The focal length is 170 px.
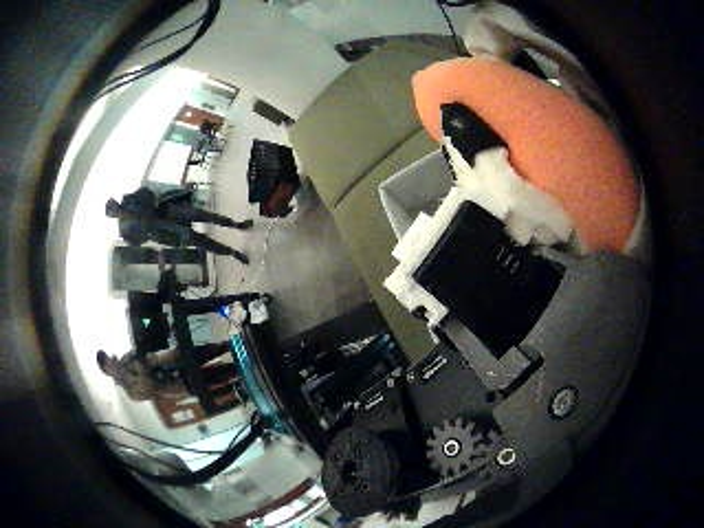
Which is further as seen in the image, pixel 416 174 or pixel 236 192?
pixel 236 192

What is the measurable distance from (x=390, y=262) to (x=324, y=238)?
0.82 meters

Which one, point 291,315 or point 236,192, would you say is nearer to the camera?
point 291,315

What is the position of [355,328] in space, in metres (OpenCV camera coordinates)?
(0.016, 0.261, 0.584)

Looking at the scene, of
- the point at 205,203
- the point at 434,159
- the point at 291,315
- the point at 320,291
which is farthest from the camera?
the point at 205,203

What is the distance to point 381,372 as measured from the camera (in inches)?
20.49

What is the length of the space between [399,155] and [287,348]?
102.1 centimetres

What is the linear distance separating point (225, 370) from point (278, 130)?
2777mm

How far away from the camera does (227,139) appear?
3193mm

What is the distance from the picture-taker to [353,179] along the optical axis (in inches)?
18.32

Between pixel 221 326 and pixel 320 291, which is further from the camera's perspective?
pixel 221 326

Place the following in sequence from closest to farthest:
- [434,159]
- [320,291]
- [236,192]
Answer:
[434,159] → [320,291] → [236,192]

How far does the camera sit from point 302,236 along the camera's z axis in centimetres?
128.6

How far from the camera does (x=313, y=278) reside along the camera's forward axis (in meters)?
1.22

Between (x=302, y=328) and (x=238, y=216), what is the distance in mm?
1897

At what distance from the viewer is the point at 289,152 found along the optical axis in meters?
1.00

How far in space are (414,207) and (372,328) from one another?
1.377 ft

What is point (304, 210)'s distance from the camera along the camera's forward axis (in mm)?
1276

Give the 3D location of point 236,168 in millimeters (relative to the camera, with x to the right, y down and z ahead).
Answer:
(-2073, -1648, 2330)

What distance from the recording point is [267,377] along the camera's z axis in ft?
0.73

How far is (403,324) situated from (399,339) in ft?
0.16

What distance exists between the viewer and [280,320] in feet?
4.75

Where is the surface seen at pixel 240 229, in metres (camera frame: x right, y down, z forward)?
(-1.410, -0.376, 1.835)
